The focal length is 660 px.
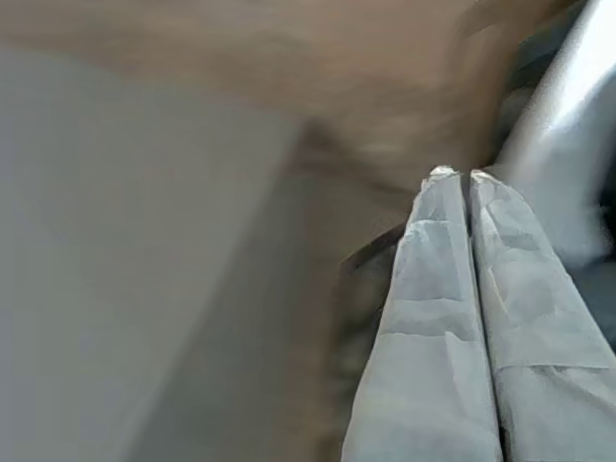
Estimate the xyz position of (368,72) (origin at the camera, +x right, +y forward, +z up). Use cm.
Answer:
(9.5, 101.5, 24.3)

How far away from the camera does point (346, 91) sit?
3.420 feet

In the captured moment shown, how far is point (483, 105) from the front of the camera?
0.992 m

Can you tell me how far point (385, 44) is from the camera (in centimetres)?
98.3

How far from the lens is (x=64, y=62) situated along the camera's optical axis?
115.3cm

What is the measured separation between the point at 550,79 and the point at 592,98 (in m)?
0.050

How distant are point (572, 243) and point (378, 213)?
413 mm

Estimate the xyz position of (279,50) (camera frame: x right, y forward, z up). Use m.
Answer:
(-0.040, 1.037, 0.278)

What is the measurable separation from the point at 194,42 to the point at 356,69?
0.847 ft

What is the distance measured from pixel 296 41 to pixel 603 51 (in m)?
0.491

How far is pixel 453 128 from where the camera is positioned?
1028 millimetres

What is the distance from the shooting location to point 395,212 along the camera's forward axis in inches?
43.51

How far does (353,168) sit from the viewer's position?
1.115m

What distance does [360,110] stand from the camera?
1.053m

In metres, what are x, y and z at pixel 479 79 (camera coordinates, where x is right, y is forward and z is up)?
(0.259, 0.973, 0.229)

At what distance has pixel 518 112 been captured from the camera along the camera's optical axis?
0.780 meters
